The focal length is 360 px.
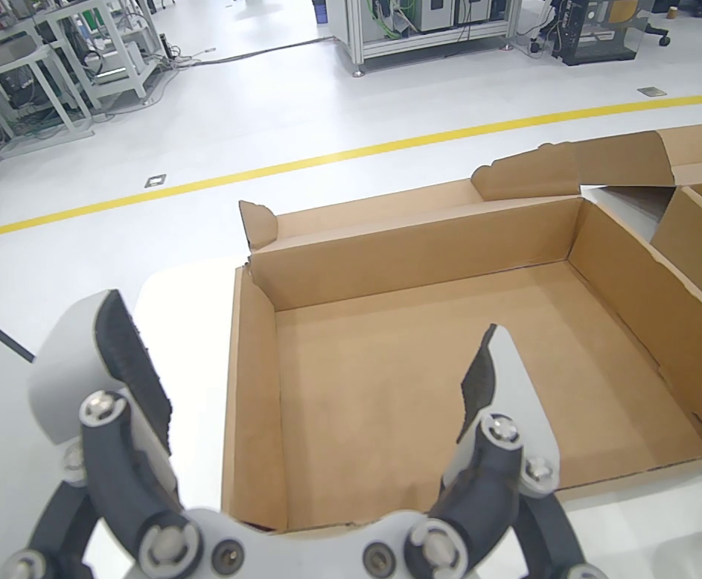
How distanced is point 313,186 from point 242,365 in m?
1.717

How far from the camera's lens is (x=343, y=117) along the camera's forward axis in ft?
7.760

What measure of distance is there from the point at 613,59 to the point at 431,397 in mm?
3317

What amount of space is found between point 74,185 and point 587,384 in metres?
2.941

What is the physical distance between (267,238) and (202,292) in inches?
4.25

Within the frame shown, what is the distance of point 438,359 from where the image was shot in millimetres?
308

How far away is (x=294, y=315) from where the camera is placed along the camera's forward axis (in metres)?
0.353

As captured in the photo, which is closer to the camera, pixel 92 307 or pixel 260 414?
pixel 92 307

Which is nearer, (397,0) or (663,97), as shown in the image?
(663,97)

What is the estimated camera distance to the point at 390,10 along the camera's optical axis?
8.691 ft

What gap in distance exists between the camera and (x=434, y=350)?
0.315 m

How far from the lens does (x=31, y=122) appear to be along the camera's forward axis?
3079 mm

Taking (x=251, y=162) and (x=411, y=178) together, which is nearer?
(x=411, y=178)

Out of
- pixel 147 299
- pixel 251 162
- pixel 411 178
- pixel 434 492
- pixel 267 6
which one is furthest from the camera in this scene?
pixel 267 6

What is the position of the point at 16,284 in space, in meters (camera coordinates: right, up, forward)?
(-1.695, 0.035, 1.561)

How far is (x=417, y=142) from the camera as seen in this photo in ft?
6.715

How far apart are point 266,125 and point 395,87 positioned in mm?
945

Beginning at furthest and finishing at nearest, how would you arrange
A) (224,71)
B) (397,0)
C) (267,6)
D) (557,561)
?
(267,6) > (224,71) > (397,0) > (557,561)

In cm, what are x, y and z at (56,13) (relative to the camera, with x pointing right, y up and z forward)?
(-233.4, 224.1, 249.7)

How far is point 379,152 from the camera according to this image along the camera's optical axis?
202.9 centimetres

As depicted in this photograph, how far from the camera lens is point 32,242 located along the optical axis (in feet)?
5.929

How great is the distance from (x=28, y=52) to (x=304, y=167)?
2697 mm

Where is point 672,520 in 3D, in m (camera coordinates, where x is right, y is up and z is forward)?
(0.202, -0.143, 0.220)
